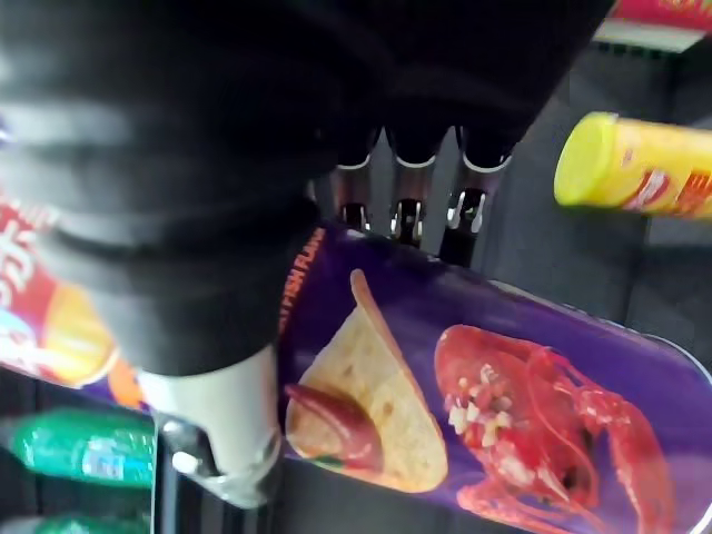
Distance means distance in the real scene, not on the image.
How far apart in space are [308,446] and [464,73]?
0.096 meters

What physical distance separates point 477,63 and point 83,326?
0.109 m

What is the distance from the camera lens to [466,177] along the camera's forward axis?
0.120m

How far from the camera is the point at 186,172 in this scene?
44 mm

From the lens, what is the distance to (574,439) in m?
0.095

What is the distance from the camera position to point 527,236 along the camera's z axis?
0.450 m

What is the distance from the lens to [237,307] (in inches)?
2.39

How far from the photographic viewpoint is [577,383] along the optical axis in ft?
0.316

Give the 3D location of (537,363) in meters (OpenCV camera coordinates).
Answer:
(0.055, 0.024, 0.096)

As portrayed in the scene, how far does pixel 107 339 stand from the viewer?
88 mm

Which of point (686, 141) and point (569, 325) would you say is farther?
point (686, 141)

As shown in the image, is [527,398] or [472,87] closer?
[472,87]

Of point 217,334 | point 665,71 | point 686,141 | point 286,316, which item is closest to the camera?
point 217,334

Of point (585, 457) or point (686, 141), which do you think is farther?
point (686, 141)

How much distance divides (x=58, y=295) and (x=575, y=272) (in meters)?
0.532

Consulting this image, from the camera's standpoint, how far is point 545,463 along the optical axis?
0.095 m

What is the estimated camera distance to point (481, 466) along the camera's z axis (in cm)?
9.6

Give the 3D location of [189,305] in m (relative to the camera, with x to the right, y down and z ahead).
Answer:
(-0.026, 0.004, 0.056)

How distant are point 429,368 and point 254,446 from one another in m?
0.050

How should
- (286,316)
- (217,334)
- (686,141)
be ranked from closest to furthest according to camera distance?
(217,334)
(286,316)
(686,141)

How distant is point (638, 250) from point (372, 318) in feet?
1.686

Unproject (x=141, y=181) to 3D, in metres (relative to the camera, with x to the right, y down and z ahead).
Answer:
(-0.026, -0.013, 0.043)
